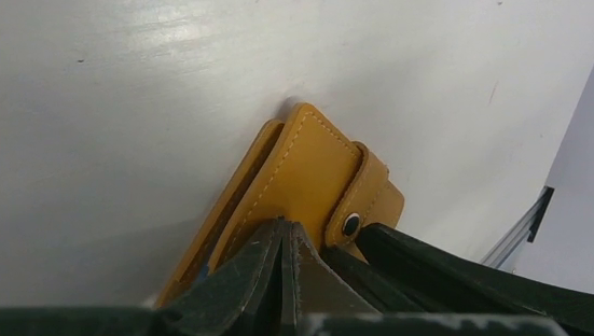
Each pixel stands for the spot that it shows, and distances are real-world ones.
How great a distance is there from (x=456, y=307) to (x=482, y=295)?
12mm

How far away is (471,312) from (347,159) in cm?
6.8

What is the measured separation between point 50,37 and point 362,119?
0.406ft

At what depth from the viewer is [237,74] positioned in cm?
12.8

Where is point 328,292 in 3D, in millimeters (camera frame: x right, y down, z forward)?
(6, 23, 86)

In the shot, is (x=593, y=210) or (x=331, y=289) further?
(x=593, y=210)

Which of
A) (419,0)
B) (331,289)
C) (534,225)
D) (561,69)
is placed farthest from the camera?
(534,225)

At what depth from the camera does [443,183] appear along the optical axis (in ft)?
0.966

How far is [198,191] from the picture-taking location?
13.5cm

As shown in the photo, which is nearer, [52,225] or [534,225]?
[52,225]

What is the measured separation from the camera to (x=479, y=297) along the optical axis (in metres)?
0.152

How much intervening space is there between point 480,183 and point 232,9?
29.3 cm

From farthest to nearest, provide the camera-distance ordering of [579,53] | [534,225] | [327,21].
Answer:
[534,225], [579,53], [327,21]

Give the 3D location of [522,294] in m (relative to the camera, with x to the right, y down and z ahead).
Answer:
(0.073, 0.041, 0.149)

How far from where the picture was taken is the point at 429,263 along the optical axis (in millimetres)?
166

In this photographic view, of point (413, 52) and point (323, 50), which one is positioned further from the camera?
point (413, 52)

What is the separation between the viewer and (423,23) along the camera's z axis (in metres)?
0.193

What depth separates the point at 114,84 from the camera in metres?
0.103

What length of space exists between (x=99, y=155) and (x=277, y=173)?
0.055 m

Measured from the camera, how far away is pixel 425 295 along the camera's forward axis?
0.169 meters

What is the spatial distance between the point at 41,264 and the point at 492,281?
13.5 centimetres

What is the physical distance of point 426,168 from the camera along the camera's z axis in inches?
10.33

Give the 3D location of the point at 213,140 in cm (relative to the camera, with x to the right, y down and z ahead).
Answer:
(-2.3, -0.8, 13.1)
